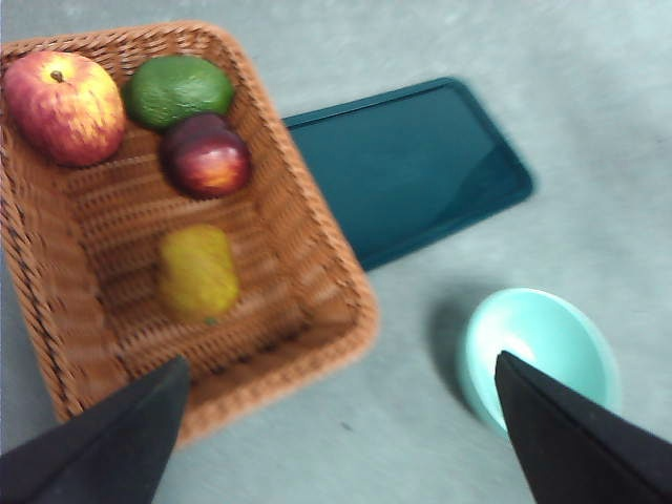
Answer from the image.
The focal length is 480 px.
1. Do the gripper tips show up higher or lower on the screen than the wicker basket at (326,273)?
lower
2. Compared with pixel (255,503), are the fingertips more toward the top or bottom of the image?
top
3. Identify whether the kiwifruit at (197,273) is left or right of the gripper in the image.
left
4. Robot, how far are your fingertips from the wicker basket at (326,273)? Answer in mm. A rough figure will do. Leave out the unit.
223
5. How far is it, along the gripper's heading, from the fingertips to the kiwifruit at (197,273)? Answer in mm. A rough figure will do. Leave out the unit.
179
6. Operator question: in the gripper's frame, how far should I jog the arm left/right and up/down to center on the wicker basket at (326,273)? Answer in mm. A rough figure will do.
left: 14, down: 64
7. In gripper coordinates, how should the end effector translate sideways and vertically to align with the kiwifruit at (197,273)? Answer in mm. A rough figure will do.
left: 95, down: 50
